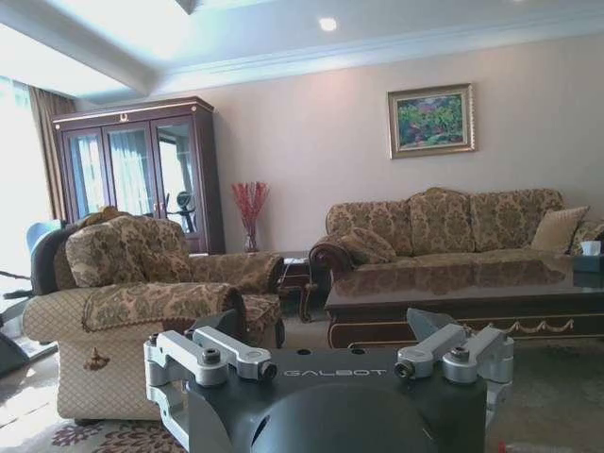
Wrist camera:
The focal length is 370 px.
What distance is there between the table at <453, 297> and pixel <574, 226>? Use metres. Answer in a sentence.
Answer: That's roughly 1.76 metres.
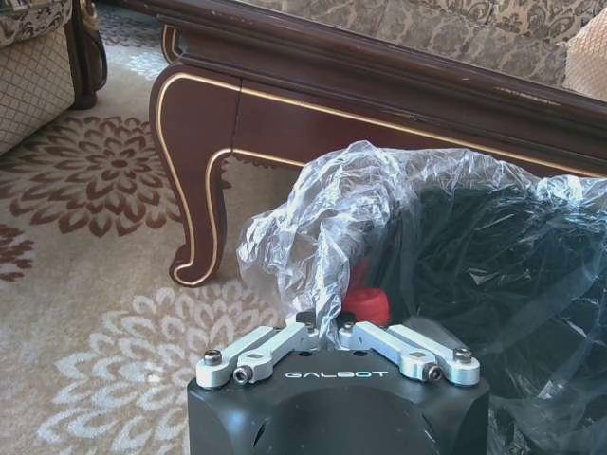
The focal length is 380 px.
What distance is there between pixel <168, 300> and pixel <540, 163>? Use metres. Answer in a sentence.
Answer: That's roughly 0.67 metres.
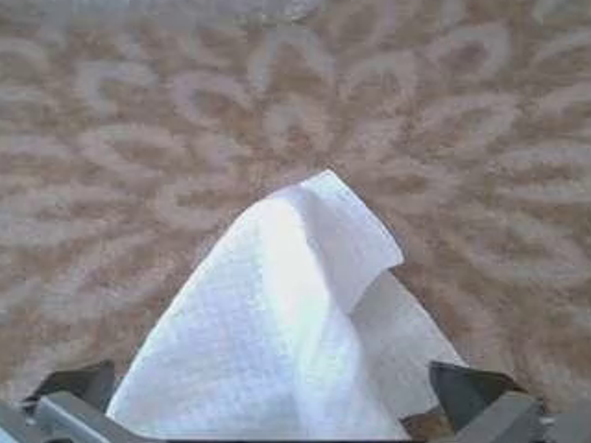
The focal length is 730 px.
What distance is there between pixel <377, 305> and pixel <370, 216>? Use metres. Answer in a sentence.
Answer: That's roughly 0.04 metres.
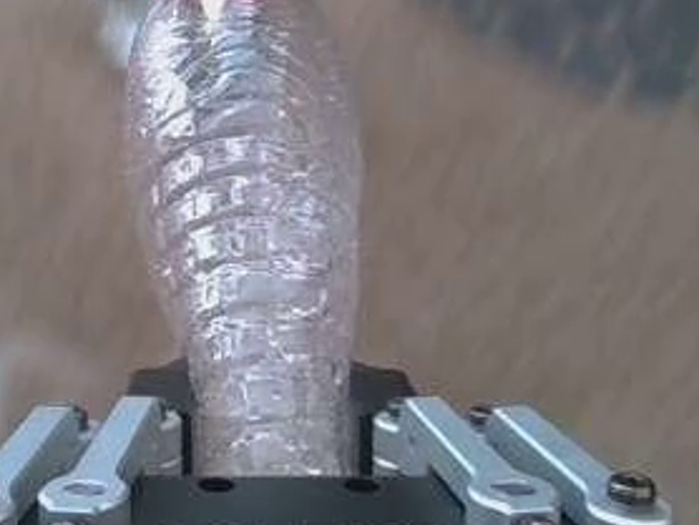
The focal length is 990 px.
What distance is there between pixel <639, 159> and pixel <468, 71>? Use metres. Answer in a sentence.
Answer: That's roughly 0.09 metres.
